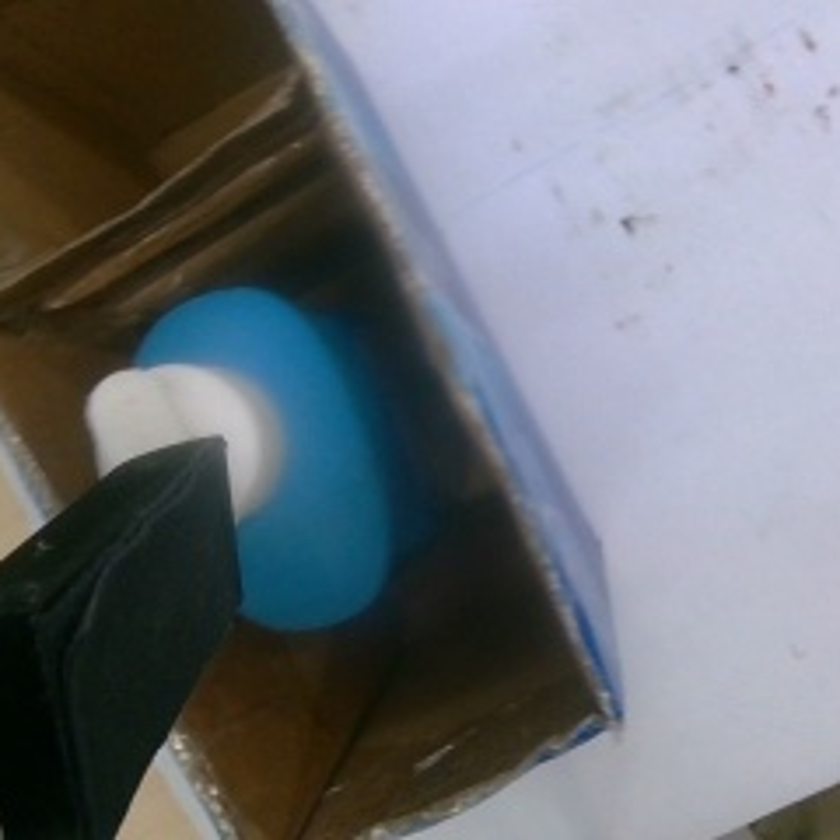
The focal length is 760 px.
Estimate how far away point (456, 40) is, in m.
0.32
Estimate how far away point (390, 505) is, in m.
0.18
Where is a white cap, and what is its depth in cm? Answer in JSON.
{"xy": [173, 404], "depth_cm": 12.6}
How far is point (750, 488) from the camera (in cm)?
32.3
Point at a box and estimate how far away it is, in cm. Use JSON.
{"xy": [110, 155], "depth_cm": 29.3}
